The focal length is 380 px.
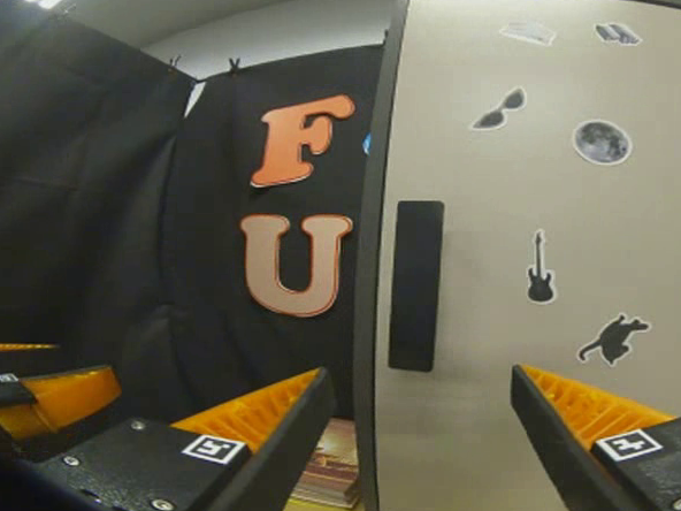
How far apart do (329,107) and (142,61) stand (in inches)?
25.52

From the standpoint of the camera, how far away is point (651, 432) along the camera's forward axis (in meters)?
0.06

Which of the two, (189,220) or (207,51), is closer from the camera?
(189,220)

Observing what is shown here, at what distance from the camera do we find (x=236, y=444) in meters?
0.08

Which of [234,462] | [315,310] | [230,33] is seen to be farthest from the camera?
[230,33]

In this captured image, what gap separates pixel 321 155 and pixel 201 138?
43.5 centimetres

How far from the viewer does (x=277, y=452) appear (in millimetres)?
90

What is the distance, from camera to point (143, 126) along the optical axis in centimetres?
85.9

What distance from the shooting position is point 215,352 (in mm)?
1066

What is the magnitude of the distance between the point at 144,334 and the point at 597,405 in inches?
37.17

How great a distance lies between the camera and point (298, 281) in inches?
37.98

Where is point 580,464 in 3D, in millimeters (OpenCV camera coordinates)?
(55, 63, 63)

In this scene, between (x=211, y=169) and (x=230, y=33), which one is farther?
(x=230, y=33)

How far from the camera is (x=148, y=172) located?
3.043 ft

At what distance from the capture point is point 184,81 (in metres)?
0.94

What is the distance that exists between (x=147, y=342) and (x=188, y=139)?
2.268 feet

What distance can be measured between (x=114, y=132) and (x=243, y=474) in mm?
1089

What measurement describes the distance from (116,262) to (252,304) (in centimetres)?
41.8

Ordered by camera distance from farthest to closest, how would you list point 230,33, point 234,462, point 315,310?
point 230,33
point 315,310
point 234,462

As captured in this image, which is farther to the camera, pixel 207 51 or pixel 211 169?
pixel 207 51

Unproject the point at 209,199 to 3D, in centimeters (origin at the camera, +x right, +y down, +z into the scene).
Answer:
(-40.6, -18.3, 105.5)

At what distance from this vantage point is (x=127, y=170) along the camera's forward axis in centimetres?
84.3

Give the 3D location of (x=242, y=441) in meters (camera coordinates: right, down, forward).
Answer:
(-0.032, 0.062, 0.094)
